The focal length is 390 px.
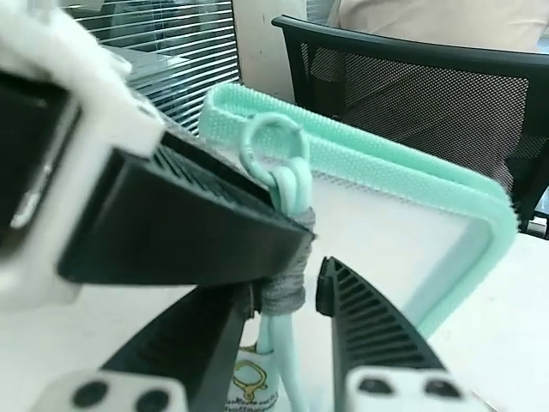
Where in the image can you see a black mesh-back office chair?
[413, 77]

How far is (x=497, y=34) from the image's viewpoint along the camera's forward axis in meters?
0.555

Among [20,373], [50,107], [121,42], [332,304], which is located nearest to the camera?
[50,107]

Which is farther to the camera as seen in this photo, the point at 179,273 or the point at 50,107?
the point at 179,273

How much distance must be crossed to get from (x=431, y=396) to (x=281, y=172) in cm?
7.2

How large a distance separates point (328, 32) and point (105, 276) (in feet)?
1.878

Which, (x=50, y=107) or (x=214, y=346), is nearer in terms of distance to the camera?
(x=50, y=107)

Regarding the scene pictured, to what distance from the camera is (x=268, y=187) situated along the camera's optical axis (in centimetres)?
12.2

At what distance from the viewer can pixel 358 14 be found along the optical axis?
2.068 ft

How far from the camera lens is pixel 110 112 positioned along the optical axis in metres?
0.058

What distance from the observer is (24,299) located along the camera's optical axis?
0.062 m

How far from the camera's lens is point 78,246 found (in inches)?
2.37

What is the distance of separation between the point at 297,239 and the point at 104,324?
0.278 m

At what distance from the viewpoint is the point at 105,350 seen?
310 millimetres

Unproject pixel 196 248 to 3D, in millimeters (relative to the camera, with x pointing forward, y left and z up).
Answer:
(79, 18, -9)

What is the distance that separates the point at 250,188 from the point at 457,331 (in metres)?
0.294

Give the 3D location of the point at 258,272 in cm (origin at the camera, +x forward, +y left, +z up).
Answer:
(10.6, 0.7, -1.8)

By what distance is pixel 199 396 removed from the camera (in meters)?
0.079
